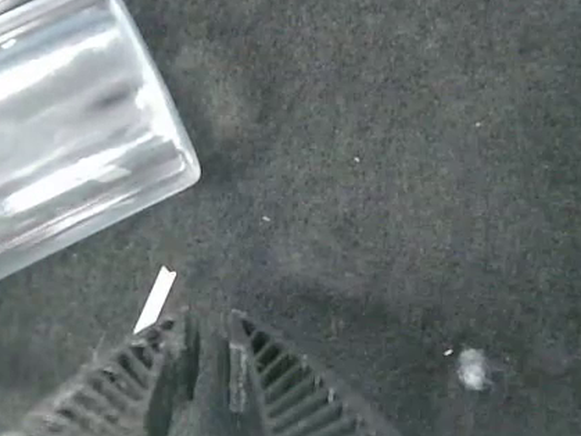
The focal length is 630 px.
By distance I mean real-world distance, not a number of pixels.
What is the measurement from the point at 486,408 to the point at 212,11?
10.8cm

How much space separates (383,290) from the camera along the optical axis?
0.142m

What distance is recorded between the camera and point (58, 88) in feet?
0.428

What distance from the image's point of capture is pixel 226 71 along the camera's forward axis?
0.469 feet

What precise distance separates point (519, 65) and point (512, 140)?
17 millimetres

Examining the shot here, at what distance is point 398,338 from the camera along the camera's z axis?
0.464ft

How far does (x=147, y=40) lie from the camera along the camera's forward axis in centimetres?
14.2

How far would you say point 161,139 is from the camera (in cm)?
13.5

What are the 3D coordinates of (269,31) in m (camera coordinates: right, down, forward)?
(-0.005, -0.042, 0.144)

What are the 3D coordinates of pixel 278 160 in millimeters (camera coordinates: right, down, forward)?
(-3, -13, 142)

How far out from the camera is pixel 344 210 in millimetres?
143

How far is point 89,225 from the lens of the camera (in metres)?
0.137

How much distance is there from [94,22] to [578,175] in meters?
0.111

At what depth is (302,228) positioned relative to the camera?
0.465 feet

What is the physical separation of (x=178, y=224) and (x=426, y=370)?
0.064m

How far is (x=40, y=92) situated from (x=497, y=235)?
104mm

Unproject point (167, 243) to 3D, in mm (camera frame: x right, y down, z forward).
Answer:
(-28, 6, 139)

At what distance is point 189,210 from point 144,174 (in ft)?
0.042
